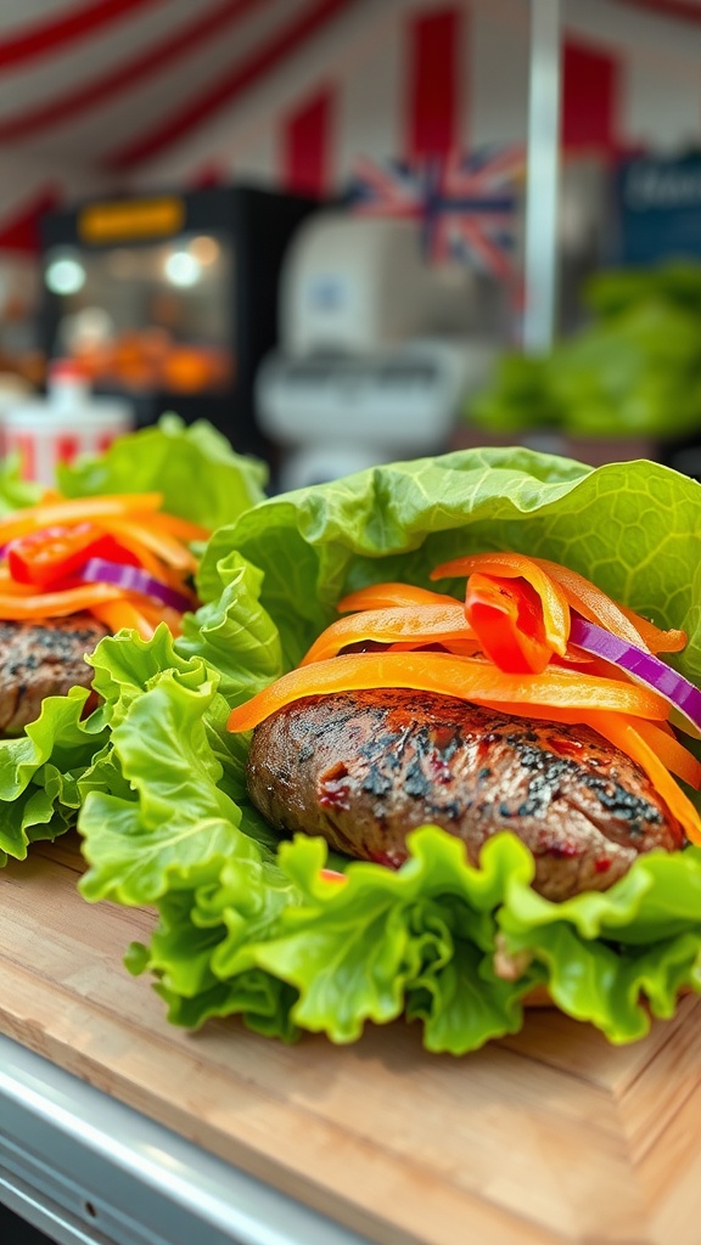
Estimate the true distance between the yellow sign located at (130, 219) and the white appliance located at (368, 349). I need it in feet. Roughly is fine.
2
